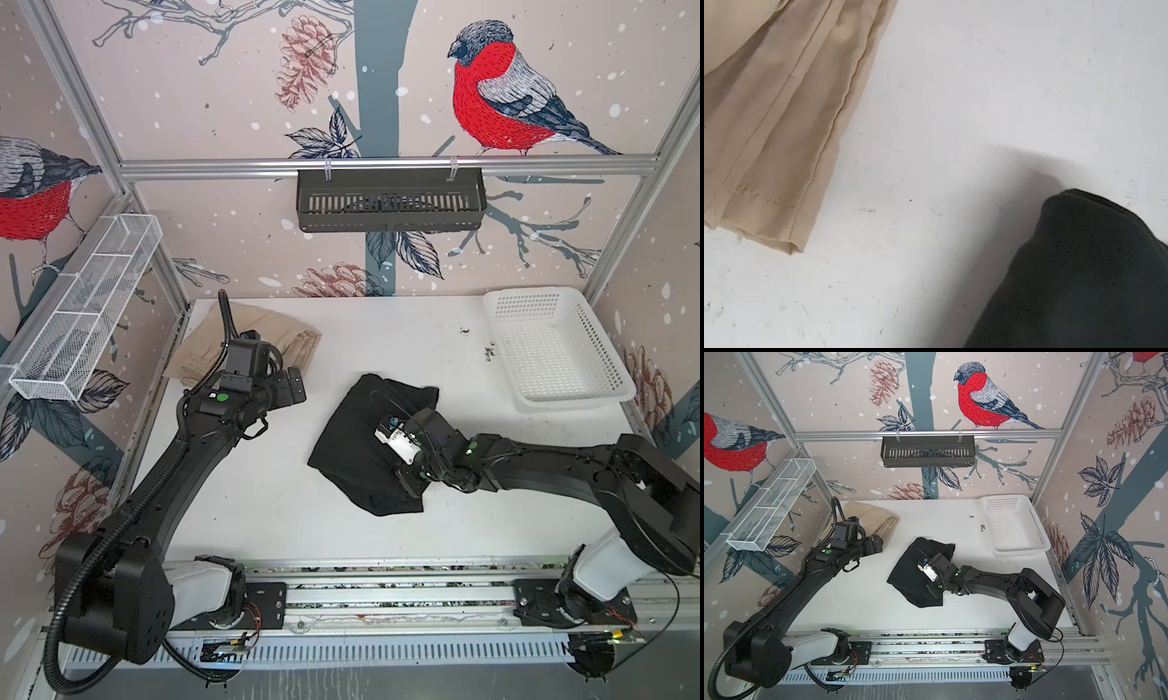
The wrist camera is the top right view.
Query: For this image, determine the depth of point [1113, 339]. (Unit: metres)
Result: 0.271
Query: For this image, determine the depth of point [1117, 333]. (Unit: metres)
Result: 0.272
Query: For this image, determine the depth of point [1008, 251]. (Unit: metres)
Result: 0.327
